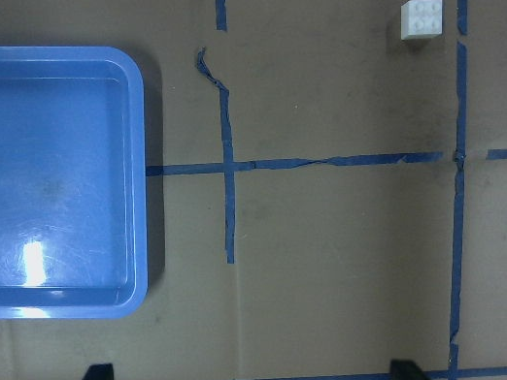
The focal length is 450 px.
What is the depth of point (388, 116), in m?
0.458
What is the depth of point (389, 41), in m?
0.448
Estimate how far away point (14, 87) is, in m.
0.450
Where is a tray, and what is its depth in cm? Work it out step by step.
Pixel: (24, 219)
Opposite edges: (24, 47), (24, 317)
Size in the image = 317 - 47 = 270 px
Physical size ≈ 26.2 cm
Depth = focal length * physical size / size in the image = 450 * 26.2 / 270 = 43.7 cm
